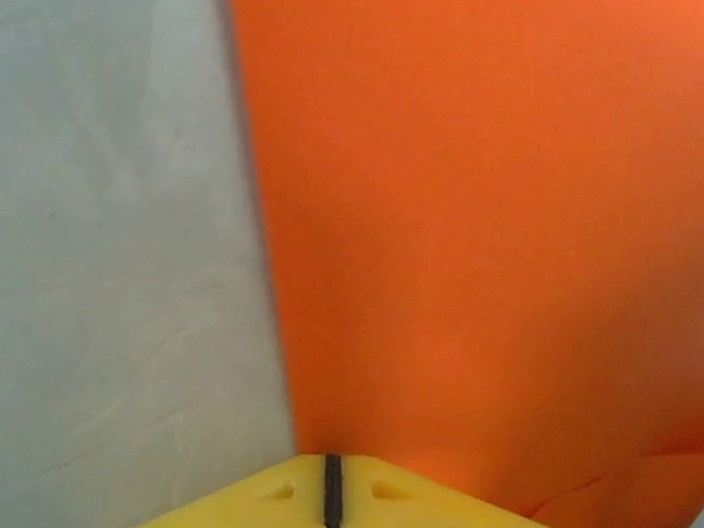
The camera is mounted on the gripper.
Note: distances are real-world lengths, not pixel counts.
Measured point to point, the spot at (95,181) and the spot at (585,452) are ten centimetres apart.
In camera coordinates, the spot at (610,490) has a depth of thirteen centimetres.
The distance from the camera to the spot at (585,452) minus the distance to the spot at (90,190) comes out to five centimetres.
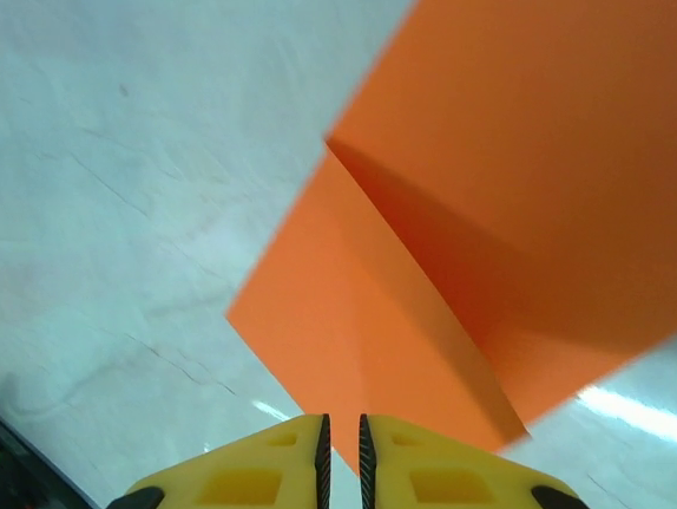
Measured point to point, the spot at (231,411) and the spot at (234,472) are fourteen centimetres apart.
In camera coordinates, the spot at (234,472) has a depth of seven centimetres.
